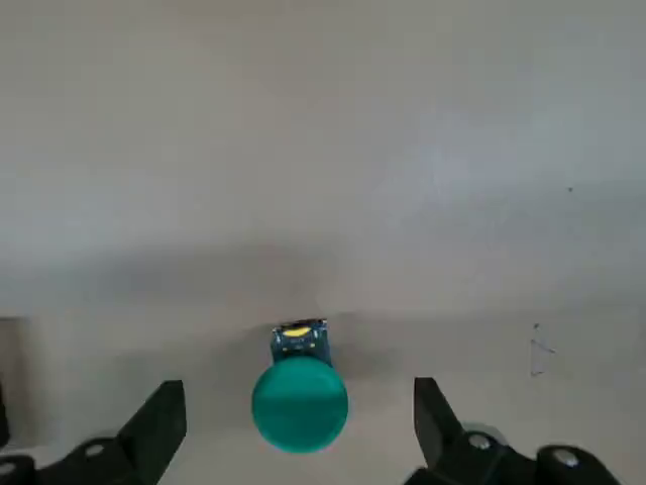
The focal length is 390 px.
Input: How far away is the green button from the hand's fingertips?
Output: Approx. 0.3 in.
